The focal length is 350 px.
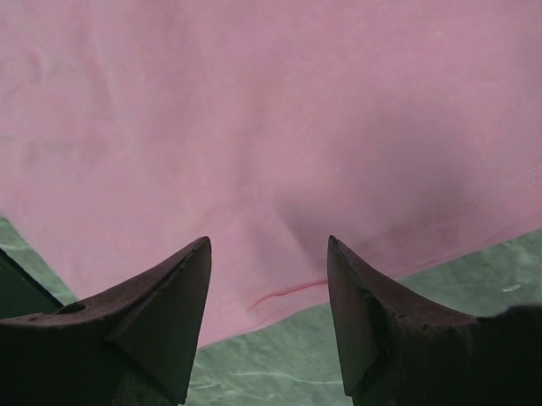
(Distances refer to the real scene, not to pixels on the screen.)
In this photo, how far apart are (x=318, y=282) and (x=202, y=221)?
80mm

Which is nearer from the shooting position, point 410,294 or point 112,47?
point 410,294

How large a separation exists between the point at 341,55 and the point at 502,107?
75 mm

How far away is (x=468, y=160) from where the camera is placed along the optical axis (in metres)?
0.16

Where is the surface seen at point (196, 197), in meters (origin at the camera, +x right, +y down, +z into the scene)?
(-0.043, -0.003, 0.205)

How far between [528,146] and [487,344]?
15.6 centimetres

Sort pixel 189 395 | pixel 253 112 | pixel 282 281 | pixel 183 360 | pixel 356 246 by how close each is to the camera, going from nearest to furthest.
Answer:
pixel 183 360 → pixel 253 112 → pixel 356 246 → pixel 282 281 → pixel 189 395

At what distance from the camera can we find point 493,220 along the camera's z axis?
0.17 m

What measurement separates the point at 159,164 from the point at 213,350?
148 millimetres

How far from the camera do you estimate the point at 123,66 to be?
0.18m

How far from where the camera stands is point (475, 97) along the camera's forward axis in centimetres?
15.2

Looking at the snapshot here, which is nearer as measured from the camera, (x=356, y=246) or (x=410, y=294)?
(x=410, y=294)

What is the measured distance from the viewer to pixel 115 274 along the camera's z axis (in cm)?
24.7

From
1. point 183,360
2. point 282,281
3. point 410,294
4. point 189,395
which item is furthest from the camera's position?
point 189,395

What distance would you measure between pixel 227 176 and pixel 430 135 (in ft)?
0.35

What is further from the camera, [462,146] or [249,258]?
[249,258]

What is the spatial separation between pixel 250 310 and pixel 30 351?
19.5 centimetres

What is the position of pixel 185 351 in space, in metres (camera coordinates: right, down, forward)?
(-0.027, 0.047, 0.112)

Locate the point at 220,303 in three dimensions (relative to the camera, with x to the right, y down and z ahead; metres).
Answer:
(-0.034, 0.068, 0.237)

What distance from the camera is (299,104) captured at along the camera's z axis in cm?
16.9

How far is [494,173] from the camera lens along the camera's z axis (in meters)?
0.16

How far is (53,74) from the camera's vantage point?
0.19 metres

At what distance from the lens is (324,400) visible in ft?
0.86
